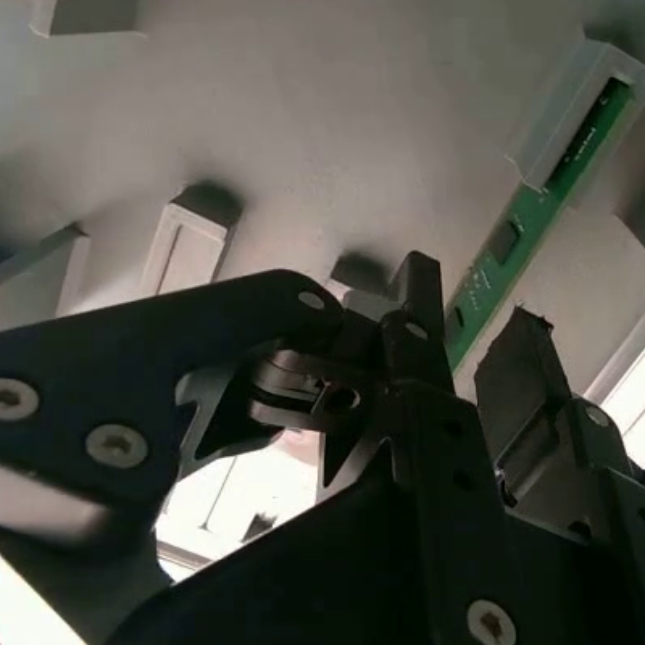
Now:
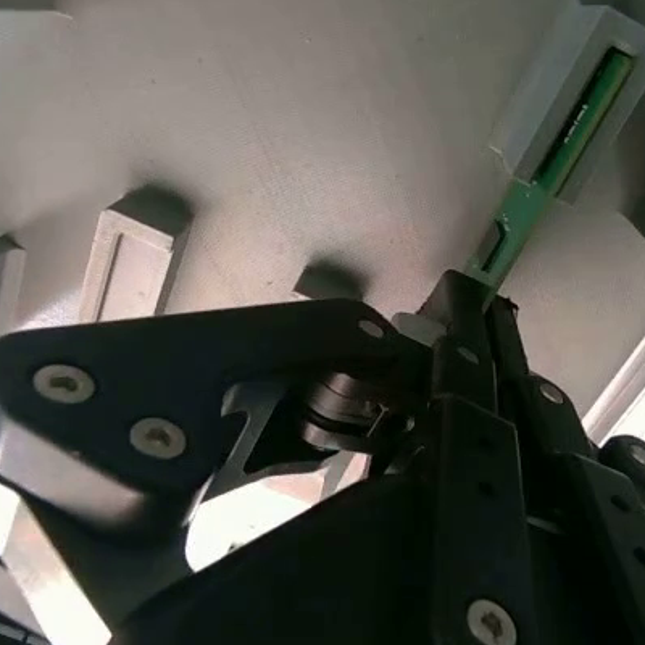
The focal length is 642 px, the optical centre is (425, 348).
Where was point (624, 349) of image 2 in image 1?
[618, 333]
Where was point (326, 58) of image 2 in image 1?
[365, 77]
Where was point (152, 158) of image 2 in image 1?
[209, 160]
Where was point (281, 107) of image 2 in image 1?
[324, 117]
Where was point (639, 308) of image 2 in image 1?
[631, 297]
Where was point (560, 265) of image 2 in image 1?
[563, 258]
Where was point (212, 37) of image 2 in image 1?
[267, 57]
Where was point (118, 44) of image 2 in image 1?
[185, 61]
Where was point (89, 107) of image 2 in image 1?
[156, 114]
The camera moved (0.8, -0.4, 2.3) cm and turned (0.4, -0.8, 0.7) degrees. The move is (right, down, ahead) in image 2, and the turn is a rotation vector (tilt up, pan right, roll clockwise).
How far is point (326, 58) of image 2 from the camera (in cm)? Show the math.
In image 1: (365, 77)
Lens distortion: small
Corrected for the turn = (365, 77) rotated by (-0.4, 0.8, -0.7) degrees = (371, 83)
Parallax in x = 371 - 326 = 45 px
Pixels from centre = 371 - 425 = -54 px
Depth = (focal length × move right - pixels from centre × move ahead) / parallax = (642 × 0.8 - (-54) × 2.3) / 45 = (513.6 - (-124.2)) / 45 = 637.8 / 45 = 14.2 cm
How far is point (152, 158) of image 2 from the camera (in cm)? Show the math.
In image 1: (209, 160)
Lens distortion: small
Corrected for the turn = (209, 160) rotated by (-0.4, 0.8, -0.7) degrees = (217, 168)
Parallax in x = 217 - 152 = 65 px
Pixels from centre = 217 - 425 = -208 px
Depth = (focal length × move right - pixels from centre × move ahead) / parallax = (642 × 0.8 - (-208) × 2.3) / 65 = (513.6 - (-478.4)) / 65 = 992 / 65 = 15.3 cm
